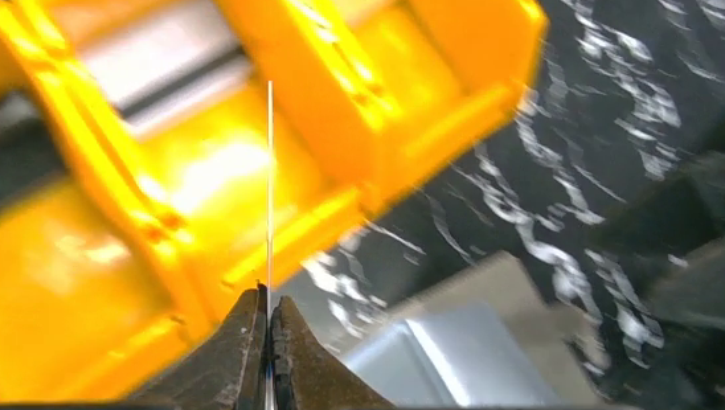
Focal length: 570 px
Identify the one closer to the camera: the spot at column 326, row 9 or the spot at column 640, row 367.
The spot at column 326, row 9
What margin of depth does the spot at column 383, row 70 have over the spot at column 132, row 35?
6.9 cm
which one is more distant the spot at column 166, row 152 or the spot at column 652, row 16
The spot at column 652, row 16
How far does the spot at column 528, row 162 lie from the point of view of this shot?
42.1 cm
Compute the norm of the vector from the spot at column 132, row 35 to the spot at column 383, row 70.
15.8 cm
